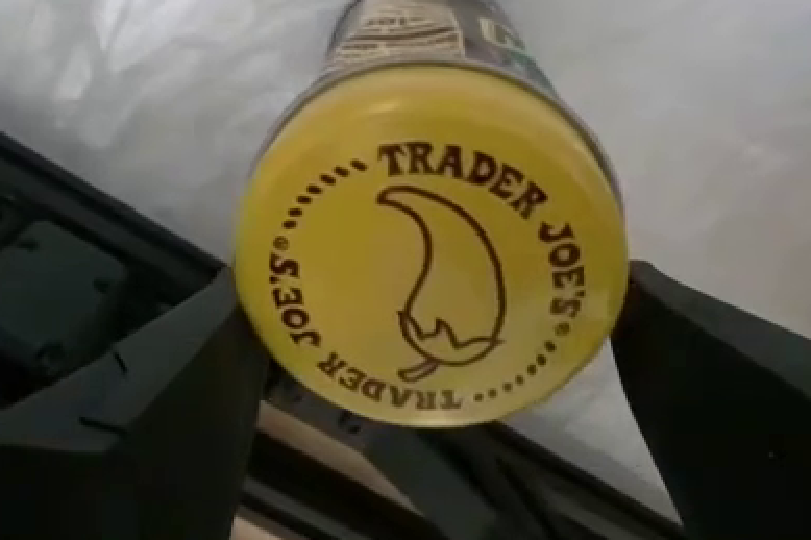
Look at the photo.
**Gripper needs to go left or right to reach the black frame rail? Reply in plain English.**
Pretty sure it's left.

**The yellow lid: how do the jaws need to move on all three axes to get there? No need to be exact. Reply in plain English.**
The move is 3 millimeters left, 17 millimeters up and 24 millimeters back.

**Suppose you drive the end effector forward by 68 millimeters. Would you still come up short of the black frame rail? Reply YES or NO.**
YES

